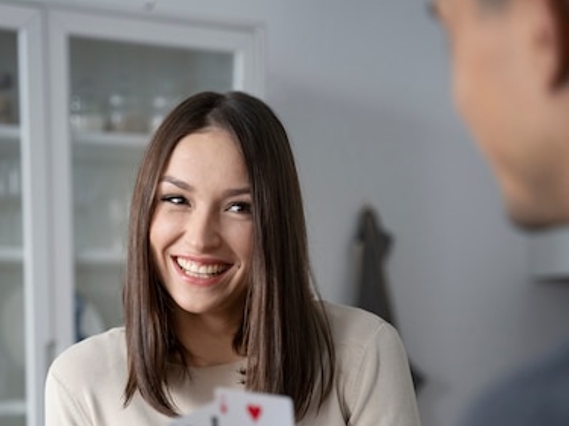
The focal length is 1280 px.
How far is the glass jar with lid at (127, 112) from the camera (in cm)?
393.0
